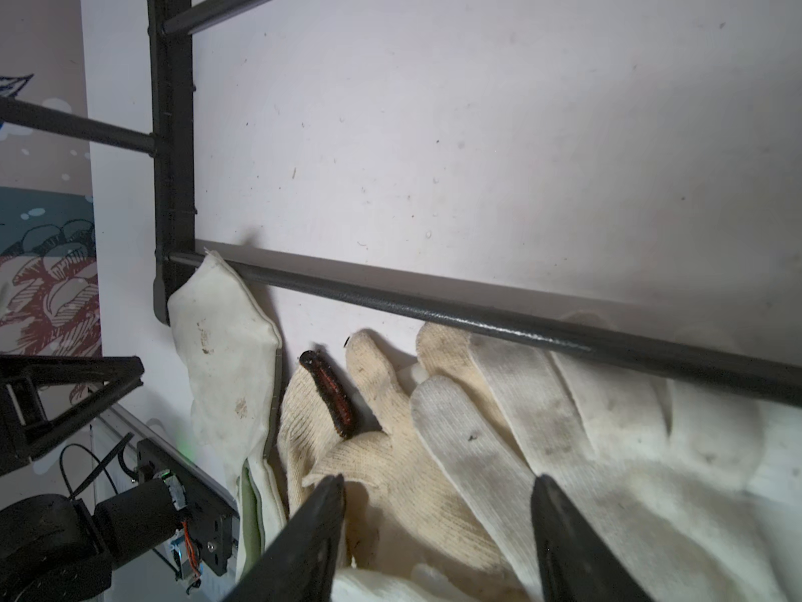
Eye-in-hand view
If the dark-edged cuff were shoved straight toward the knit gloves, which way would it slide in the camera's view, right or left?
right
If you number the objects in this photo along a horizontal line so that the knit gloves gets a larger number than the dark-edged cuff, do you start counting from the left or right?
left
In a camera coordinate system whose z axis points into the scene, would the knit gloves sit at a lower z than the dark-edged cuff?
yes
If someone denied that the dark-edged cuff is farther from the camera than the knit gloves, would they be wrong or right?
wrong
